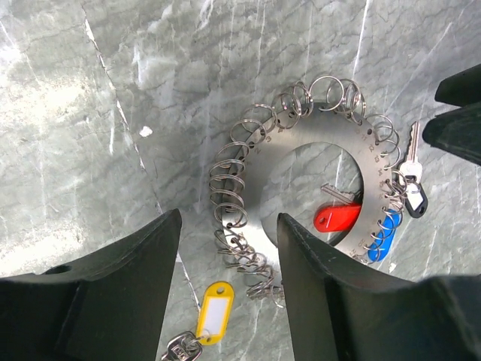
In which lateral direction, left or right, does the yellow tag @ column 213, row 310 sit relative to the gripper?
Left.
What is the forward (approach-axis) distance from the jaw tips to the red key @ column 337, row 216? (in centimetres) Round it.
4 cm.
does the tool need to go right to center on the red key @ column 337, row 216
Yes.
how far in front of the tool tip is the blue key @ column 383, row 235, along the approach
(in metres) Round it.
0.05 m.
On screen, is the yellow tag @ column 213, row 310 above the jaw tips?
No.
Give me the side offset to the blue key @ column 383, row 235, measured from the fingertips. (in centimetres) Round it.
Right 13 cm.
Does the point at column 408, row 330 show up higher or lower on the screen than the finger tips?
Lower.
